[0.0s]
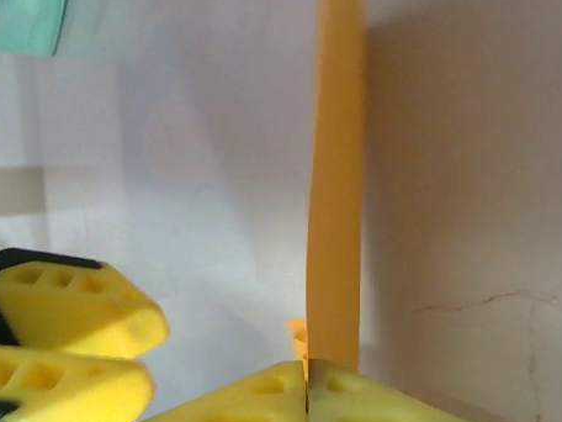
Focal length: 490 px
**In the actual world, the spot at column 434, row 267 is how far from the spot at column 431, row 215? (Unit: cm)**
1.7

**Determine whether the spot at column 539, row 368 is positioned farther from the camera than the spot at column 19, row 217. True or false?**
False.

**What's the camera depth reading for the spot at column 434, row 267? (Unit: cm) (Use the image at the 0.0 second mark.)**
15.2

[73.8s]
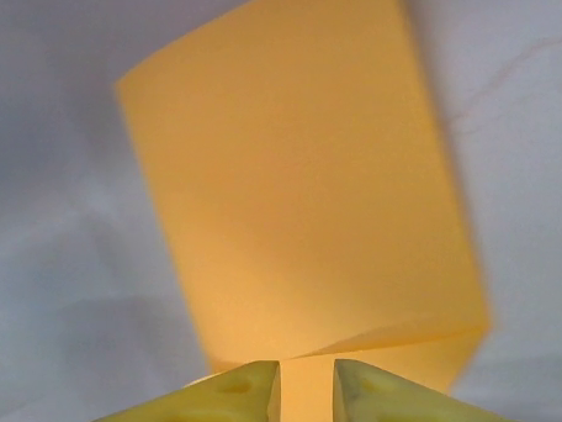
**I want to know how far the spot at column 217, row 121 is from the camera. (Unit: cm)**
15.4

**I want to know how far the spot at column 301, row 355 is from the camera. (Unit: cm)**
15.4

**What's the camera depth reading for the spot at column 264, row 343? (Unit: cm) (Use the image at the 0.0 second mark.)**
24.1

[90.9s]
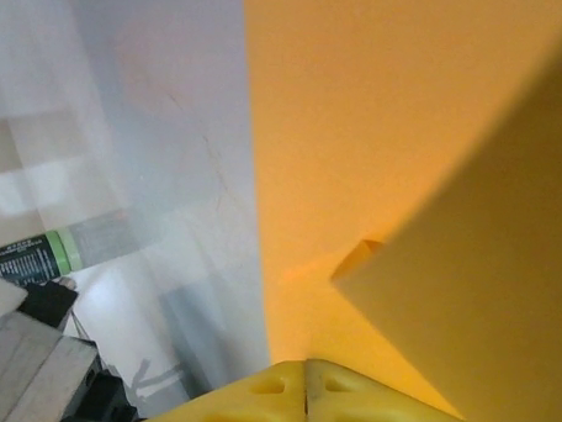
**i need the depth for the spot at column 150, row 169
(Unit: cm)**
15.7

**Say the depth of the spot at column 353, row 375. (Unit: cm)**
8.2

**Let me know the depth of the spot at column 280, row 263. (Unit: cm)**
10.0

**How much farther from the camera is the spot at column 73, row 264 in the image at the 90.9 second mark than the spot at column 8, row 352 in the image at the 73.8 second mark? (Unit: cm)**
16.1

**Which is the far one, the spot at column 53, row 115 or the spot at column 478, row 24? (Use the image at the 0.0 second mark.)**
spot at column 53, row 115

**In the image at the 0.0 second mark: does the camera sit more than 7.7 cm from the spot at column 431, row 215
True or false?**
True.

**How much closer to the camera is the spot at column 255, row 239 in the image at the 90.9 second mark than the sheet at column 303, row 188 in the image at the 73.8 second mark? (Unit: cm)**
3.6

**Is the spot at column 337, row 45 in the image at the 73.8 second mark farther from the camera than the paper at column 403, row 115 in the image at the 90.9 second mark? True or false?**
True.

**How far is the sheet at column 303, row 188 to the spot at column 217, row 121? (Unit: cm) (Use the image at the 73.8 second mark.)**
3.6

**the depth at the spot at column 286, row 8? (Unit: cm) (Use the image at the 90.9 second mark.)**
7.2

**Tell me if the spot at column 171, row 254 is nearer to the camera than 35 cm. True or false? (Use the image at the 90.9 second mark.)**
True.

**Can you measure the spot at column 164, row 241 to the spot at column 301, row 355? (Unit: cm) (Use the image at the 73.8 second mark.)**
7.6

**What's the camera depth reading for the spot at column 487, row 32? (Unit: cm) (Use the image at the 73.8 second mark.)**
11.0

